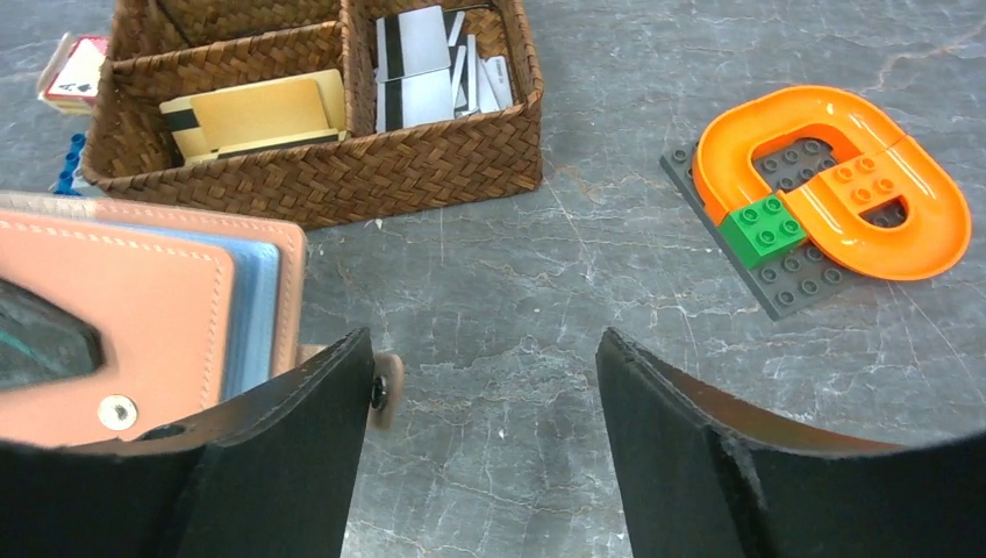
Operator: How far is the dark brown woven wicker basket @ column 466, row 159 in front of your fingers, counting only the direction they point?
Robot: Approximately 16.2 centimeters
Operator: To grab the dark brown woven wicker basket @ column 466, row 159, do I steer left or right?
Robot: Left
